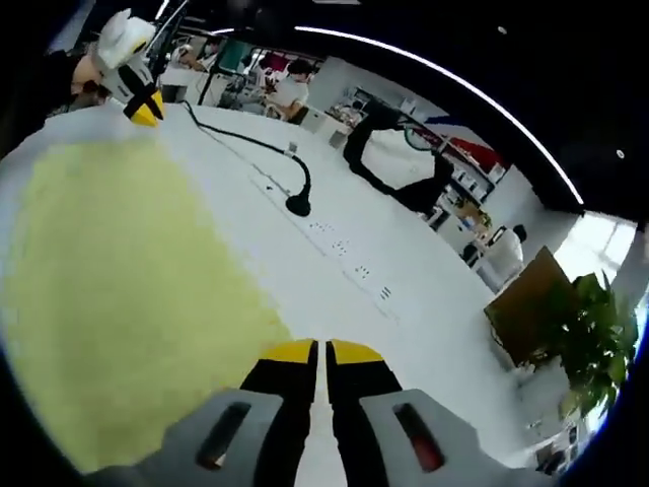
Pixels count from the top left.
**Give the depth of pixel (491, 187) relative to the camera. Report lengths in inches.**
132.4 inches

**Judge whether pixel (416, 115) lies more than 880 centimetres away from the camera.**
no

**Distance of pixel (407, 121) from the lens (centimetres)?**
422.4 centimetres

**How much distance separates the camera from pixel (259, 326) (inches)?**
5.9 inches

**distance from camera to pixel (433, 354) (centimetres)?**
22.2 centimetres

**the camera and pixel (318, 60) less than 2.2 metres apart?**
no

